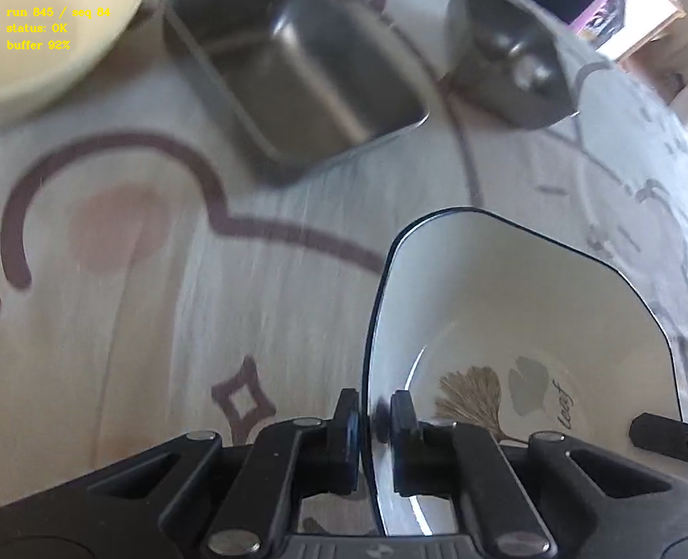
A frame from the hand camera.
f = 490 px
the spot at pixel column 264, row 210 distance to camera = 24.1 cm
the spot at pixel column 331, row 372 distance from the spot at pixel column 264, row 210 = 8.6 cm
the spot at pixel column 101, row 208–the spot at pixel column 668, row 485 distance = 22.8 cm
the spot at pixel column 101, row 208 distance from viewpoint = 20.4 cm
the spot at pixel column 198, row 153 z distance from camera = 23.7 cm
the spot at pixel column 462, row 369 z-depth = 18.9 cm
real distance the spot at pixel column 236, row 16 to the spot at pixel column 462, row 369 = 23.7 cm
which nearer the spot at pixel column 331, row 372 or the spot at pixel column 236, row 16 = the spot at pixel column 331, row 372
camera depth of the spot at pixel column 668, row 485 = 6.6 cm
